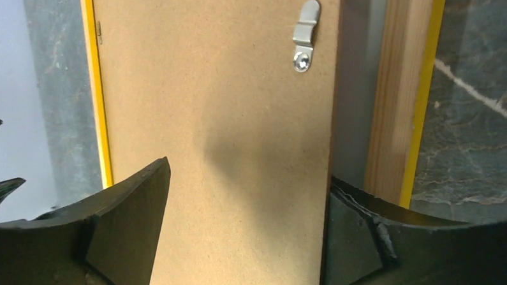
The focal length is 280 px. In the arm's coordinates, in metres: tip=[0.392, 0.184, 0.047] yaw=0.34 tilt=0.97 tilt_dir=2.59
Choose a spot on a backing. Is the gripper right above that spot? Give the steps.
Backing: at (222, 74)
Spot straight below the gripper: (239, 161)
Error right in the picture ≈ -0.015 m
Error up in the picture ≈ 0.048 m
Picture right, in the arm's axes = (cos(yaw), sin(yaw)) = (cos(0.34), sin(0.34)) = (0.943, 0.333)
Picture up, in the arm's axes = (-sin(yaw), cos(yaw)) = (-0.333, 0.943)
Move = error right · picture right + error up · picture up = -0.015 · (0.943, 0.333) + 0.048 · (-0.333, 0.943) = (-0.030, 0.040) m
Goal = tip + move = (0.392, 0.184) + (-0.030, 0.040) = (0.362, 0.224) m
Length of the move = √((-0.030)² + 0.040²) = 0.050 m
Lined up (within 0.02 m)? 0.050 ≥ 0.02, so no
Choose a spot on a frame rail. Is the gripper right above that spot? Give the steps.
Frame rail: at (400, 94)
Spot straight below the gripper: (239, 161)
Error right in the picture ≈ 0.070 m
Error up in the picture ≈ 0.038 m
Picture right, in the arm's axes = (cos(yaw), sin(yaw)) = (cos(0.34), sin(0.34)) = (0.943, 0.333)
Picture up, in the arm's axes = (-sin(yaw), cos(yaw)) = (-0.333, 0.943)
Move = error right · picture right + error up · picture up = 0.070 · (0.943, 0.333) + 0.038 · (-0.333, 0.943) = (0.053, 0.059) m
Goal = tip + move = (0.392, 0.184) + (0.053, 0.059) = (0.445, 0.243) m
Length of the move = √(0.053² + 0.059²) = 0.079 m
Lined up (within 0.02 m)? 0.079 ≥ 0.02, so no
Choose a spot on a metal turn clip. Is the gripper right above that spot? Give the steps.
Metal turn clip: at (304, 36)
Spot straight below the gripper: (239, 161)
Error right in the picture ≈ 0.039 m
Error up in the picture ≈ 0.063 m
Picture right, in the arm's axes = (cos(yaw), sin(yaw)) = (cos(0.34), sin(0.34)) = (0.943, 0.333)
Picture up, in the arm's axes = (-sin(yaw), cos(yaw)) = (-0.333, 0.943)
Move = error right · picture right + error up · picture up = 0.039 · (0.943, 0.333) + 0.063 · (-0.333, 0.943) = (0.016, 0.072) m
Goal = tip + move = (0.392, 0.184) + (0.016, 0.072) = (0.408, 0.256) m
Length of the move = √(0.016² + 0.072²) = 0.074 m
Lined up (within 0.02 m)? 0.074 ≥ 0.02, so no
